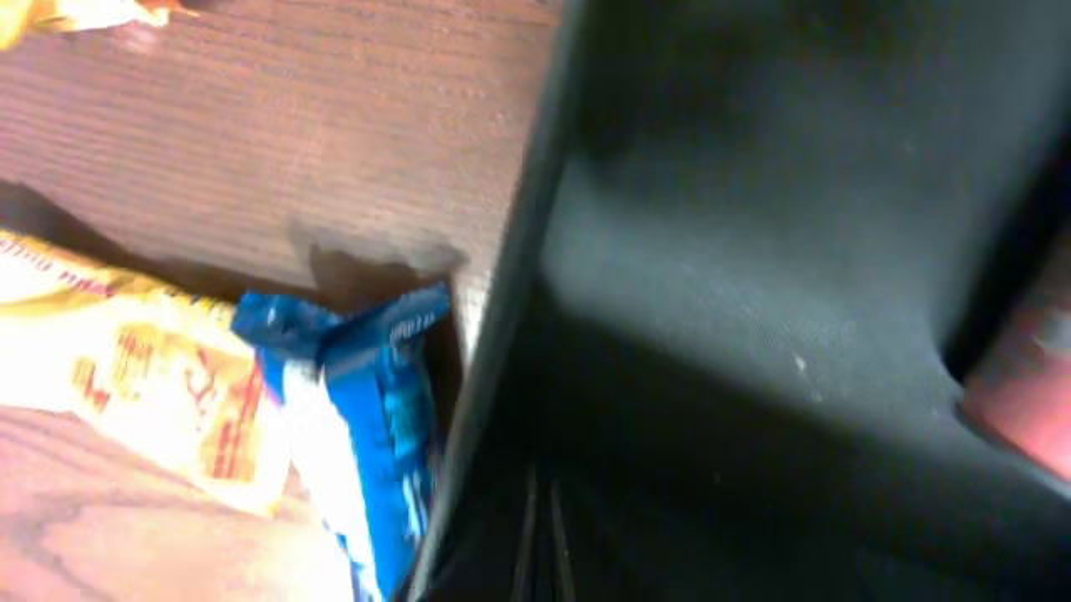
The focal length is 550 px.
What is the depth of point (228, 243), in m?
0.174
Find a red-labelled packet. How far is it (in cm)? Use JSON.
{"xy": [1016, 402], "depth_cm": 13.2}
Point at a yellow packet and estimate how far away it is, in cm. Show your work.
Location: (121, 350)
Endpoints: (109, 433), (173, 288)
Apparent size = √((173 − 109)² + (433 − 288)²) = 158 px
True size ≈ 4.9 cm
Distance from the camera = focal length × true size ÷ apparent size = 550 × 4.9 ÷ 158 = 17.1 cm
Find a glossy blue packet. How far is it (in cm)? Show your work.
Location: (340, 362)
Endpoints: (340, 316), (351, 566)
Apparent size = √((351 − 340)² + (566 − 316)²) = 250 px
True size ≈ 7.0 cm
Distance from the camera = focal length × true size ÷ apparent size = 550 × 7.0 ÷ 250 = 15.4 cm
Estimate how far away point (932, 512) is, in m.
0.163
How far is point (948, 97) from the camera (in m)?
0.133
